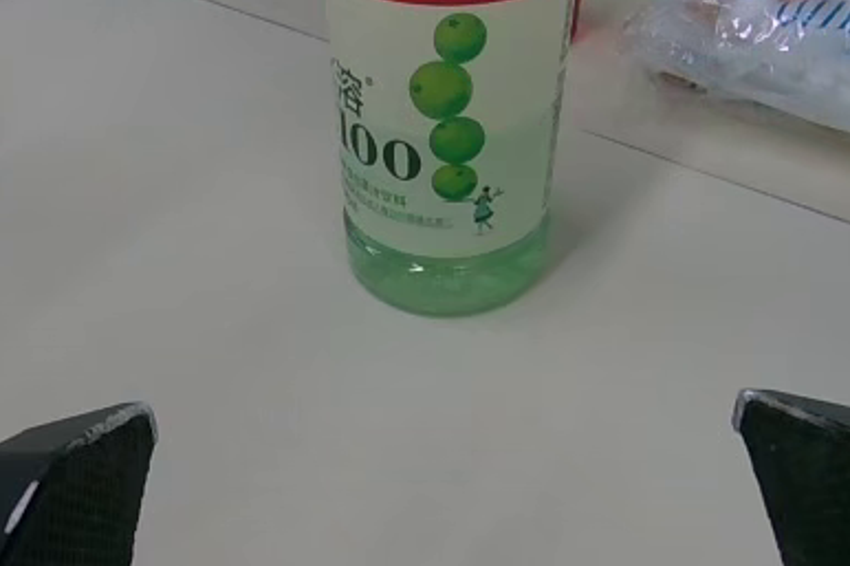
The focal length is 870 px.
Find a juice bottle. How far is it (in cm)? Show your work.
Position in the image: (452, 86)
Edge pixels: (335, 79), (562, 79)
Size in pixels = 562 - 335 = 227 px
Actual size: about 5.8 cm
Depth = focal length * actual size / size in pixels = 870 * 5.8 / 227 = 22.2 cm
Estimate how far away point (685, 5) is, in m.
0.301
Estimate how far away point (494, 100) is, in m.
0.211
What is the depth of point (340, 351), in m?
0.252
